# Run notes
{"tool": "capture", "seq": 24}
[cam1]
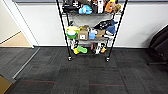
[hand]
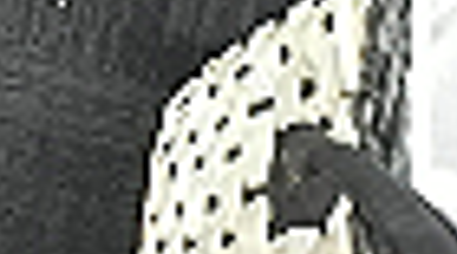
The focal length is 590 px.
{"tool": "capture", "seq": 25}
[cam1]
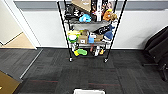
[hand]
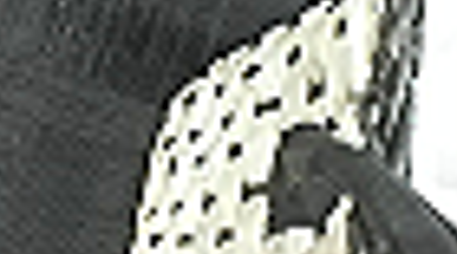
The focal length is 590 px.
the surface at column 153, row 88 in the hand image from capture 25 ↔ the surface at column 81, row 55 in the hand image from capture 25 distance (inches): 2.9
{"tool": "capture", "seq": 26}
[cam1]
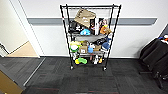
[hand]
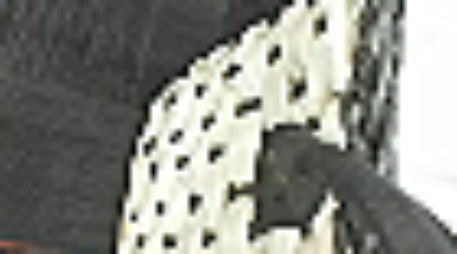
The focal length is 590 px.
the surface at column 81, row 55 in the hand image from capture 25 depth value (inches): 23.5
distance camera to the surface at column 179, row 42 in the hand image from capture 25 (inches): 24.9
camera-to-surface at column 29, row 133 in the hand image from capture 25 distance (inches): 22.7
